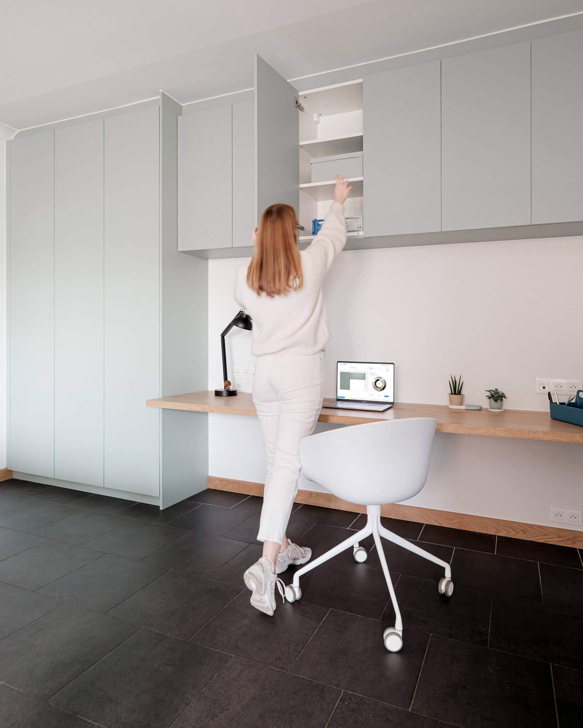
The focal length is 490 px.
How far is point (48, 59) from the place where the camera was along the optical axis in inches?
108

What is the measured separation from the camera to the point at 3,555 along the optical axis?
242cm

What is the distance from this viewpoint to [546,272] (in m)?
2.59

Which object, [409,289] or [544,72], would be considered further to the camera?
[409,289]

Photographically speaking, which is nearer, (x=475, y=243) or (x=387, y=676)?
(x=387, y=676)

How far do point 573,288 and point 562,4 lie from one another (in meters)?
1.32

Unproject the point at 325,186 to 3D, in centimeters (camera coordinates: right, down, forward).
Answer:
(19, -103, 283)

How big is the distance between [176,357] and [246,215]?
1.03 m

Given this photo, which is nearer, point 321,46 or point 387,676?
point 387,676

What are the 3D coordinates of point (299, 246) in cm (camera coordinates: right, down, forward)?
(5, -71, 295)

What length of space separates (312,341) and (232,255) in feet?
4.85

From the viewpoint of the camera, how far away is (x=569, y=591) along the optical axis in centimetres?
208

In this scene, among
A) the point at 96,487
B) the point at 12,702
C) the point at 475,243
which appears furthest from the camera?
the point at 96,487

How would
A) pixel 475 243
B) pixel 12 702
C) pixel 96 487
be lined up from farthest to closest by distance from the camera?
pixel 96 487, pixel 475 243, pixel 12 702

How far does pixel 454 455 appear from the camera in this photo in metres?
2.83

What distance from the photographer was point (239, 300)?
87.3 inches

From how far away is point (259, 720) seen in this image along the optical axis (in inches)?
54.1

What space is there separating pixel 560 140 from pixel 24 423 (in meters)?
3.82

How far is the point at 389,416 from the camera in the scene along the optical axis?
2462 millimetres

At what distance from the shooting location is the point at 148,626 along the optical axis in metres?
1.82

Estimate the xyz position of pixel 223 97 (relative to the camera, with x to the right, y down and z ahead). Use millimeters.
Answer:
(-449, -1760, 3221)

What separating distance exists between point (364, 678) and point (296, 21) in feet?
9.08

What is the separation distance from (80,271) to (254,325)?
1805 millimetres
